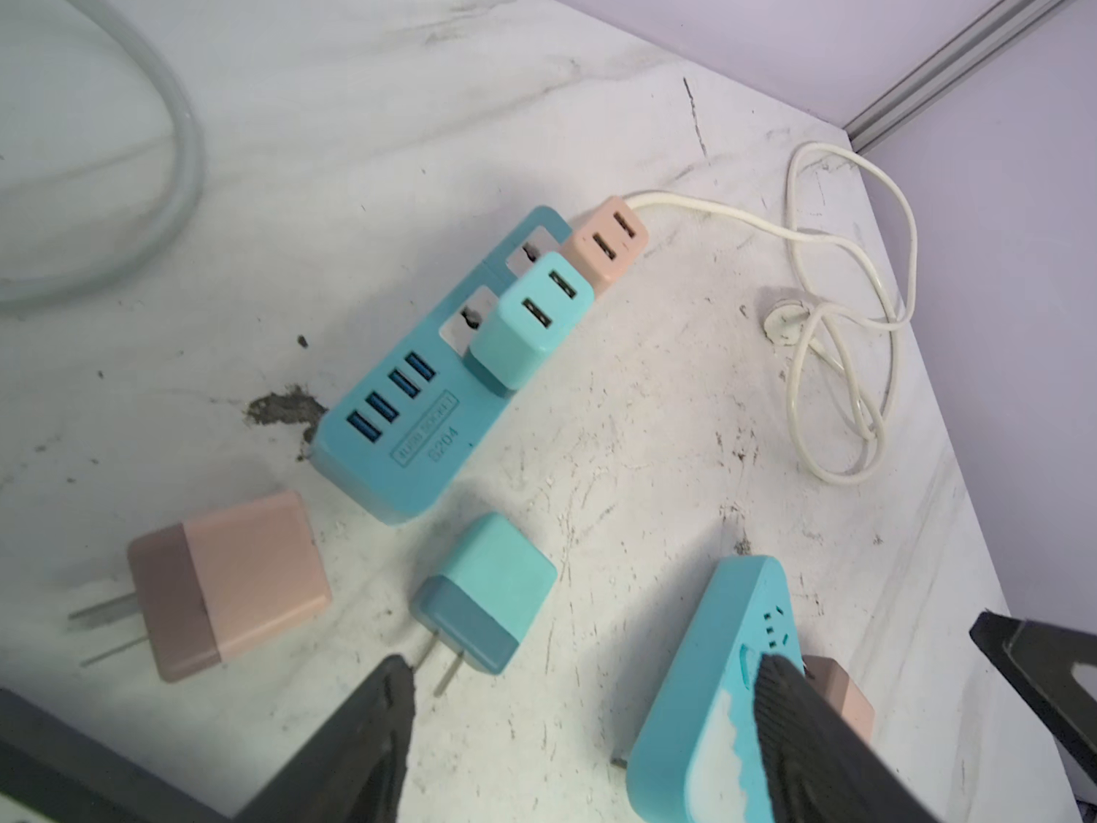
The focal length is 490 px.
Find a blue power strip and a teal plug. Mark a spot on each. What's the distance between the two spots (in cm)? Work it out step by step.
Blue power strip: pixel (402, 431), depth ≈ 18.7 cm
Teal plug: pixel (480, 601), depth ≈ 19.0 cm
Gap in the image plane ≈ 6.8 cm
Depth gap = 19.0 - 18.7 = 0.3 cm
Total distance = √(gap in the image plane² + depth gap²) = √(6.8² + 0.3²) = 6.8 cm
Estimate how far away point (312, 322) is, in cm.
20.9
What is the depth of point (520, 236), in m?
0.24
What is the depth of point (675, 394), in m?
0.31
